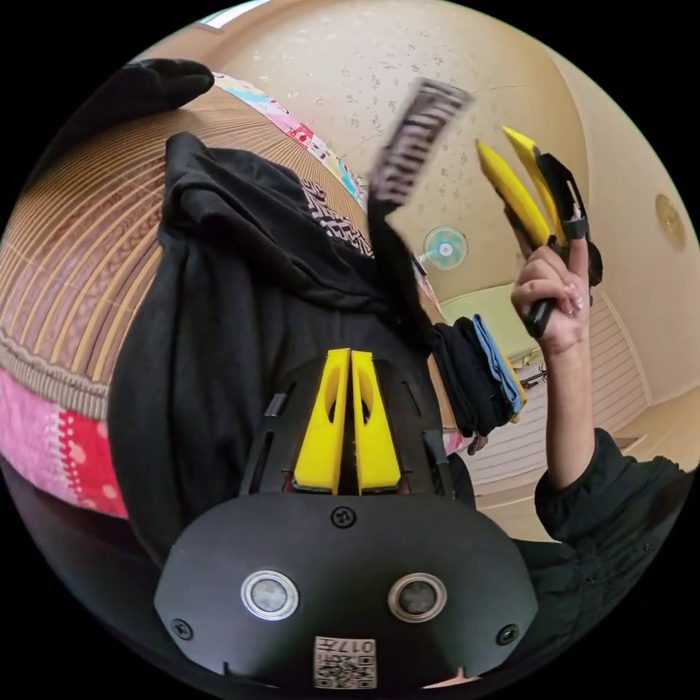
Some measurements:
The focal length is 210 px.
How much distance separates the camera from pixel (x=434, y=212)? That's 1348mm.
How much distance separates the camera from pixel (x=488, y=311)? That's 2000mm.
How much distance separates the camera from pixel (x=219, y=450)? That's 84mm.
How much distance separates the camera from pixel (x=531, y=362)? That's 1939mm.
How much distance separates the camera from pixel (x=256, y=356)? That's 120mm.
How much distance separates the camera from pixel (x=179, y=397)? That's 75mm.
